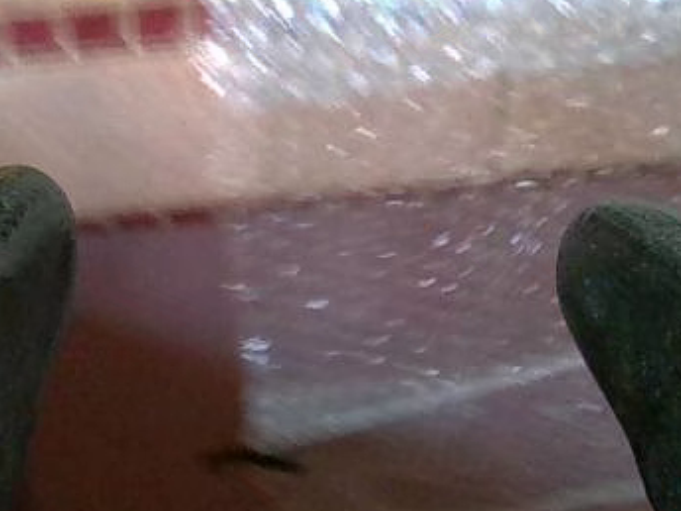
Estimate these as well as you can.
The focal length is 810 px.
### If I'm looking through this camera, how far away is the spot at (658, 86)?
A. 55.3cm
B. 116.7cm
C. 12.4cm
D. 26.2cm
D

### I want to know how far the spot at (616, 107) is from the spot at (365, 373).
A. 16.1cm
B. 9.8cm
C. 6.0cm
A

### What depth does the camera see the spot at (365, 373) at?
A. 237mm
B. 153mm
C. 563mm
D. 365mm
D

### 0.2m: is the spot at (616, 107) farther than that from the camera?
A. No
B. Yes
B

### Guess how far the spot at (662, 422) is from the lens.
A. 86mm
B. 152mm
A

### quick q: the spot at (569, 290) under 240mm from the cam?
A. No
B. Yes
B

